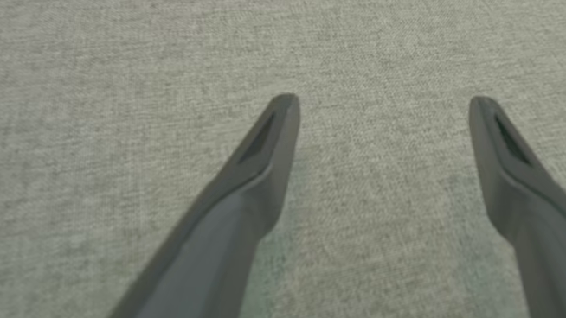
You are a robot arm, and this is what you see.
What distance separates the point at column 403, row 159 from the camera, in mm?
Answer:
Its depth is about 119 millimetres.
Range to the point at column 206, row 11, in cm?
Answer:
The camera is 15.2 centimetres from the point at column 206, row 11.
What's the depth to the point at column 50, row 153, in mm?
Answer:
About 123 millimetres from the camera.
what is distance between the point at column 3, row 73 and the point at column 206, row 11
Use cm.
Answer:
The distance is about 6.2 centimetres.
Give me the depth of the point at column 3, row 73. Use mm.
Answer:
Depth: 137 millimetres.
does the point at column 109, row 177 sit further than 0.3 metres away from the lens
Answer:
No
